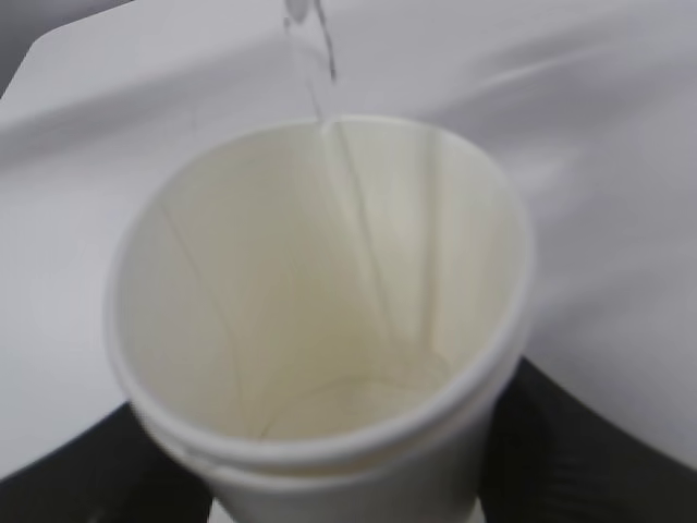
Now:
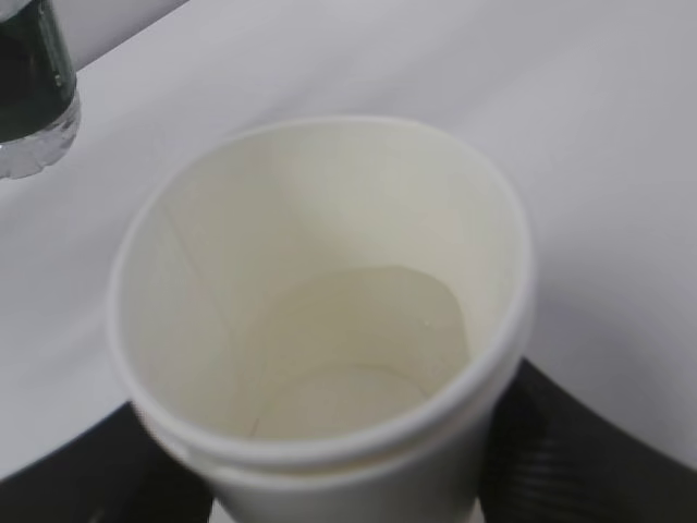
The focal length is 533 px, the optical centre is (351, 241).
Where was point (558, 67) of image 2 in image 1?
out of view
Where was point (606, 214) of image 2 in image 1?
out of view
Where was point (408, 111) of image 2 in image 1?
out of view
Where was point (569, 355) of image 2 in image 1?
out of view
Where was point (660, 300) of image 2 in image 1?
out of view
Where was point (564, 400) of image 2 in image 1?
on the gripper
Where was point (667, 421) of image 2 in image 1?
out of view
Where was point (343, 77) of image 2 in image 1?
[673, 21]
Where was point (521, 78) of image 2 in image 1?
out of view
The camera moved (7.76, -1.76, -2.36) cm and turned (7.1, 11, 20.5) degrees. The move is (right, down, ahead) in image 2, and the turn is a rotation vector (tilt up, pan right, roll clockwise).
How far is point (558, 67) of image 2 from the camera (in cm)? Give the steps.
In image 1: out of view, so can't triangulate
Depth by eye: about 28.4 cm
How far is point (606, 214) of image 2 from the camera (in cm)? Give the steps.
In image 1: out of view, so can't triangulate
Depth by eye: about 20.5 cm
